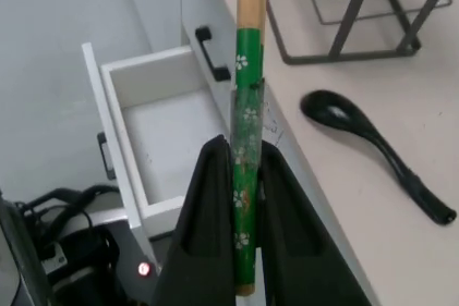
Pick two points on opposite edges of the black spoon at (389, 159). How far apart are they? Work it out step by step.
Real span ≈ 16.0 cm
Opposite edges: (311, 94), (456, 214)
Span in the image = √((456 - 311)² + (214 - 94)²) = 188 px
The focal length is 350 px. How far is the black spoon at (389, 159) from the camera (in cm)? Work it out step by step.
Depth = focal length · real span / span in the image = 350 · 16.0 / 188 = 29.8 cm
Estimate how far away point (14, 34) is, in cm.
136.6
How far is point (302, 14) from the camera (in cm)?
38.2
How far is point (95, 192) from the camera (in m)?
0.883
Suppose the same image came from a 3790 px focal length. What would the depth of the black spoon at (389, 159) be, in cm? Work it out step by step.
Depth = focal length · real span / span in the image = 3790 · 16.0 / 188 = 322.6 cm
